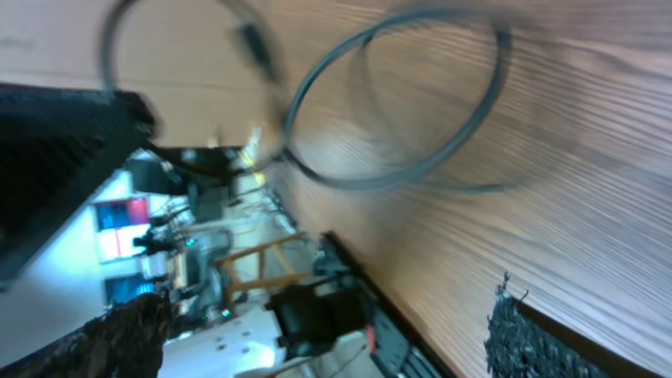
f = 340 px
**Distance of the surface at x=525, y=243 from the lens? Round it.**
roughly 32 cm

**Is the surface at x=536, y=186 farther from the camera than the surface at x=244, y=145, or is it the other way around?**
the surface at x=244, y=145

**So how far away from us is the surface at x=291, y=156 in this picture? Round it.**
roughly 74 cm

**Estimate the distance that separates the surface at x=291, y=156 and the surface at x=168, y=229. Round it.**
roughly 237 cm

